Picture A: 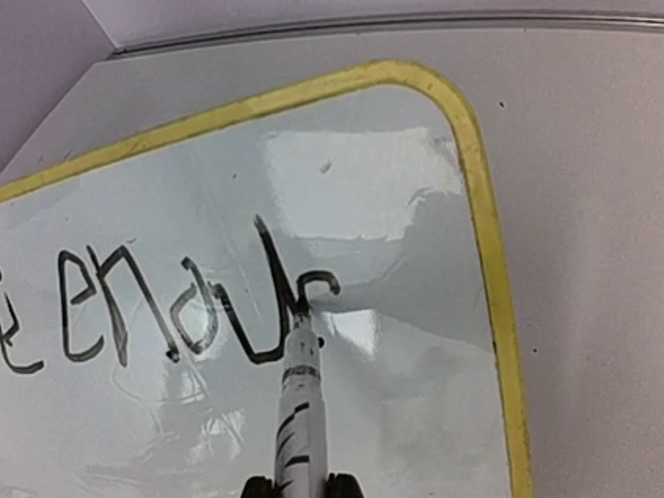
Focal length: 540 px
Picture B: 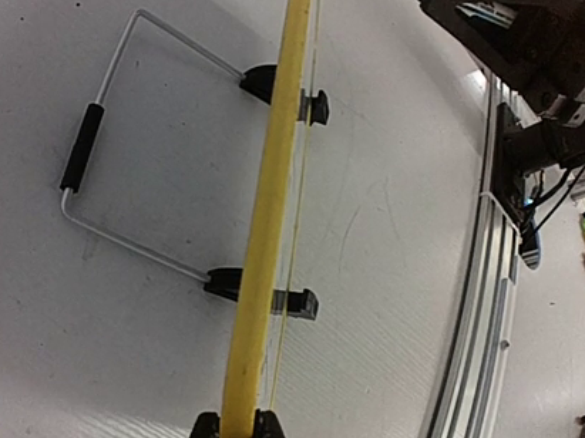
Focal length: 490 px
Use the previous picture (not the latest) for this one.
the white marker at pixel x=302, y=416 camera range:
0.105 m
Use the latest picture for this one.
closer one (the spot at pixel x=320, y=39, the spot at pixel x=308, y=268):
the spot at pixel x=308, y=268
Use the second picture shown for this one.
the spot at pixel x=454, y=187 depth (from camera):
0.529 m
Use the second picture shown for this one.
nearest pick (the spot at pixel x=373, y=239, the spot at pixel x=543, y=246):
the spot at pixel x=373, y=239
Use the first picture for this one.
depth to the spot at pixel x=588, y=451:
0.219 m
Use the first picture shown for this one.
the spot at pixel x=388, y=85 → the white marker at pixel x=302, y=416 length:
0.075 m
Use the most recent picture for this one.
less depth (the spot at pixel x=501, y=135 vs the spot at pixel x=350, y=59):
the spot at pixel x=350, y=59
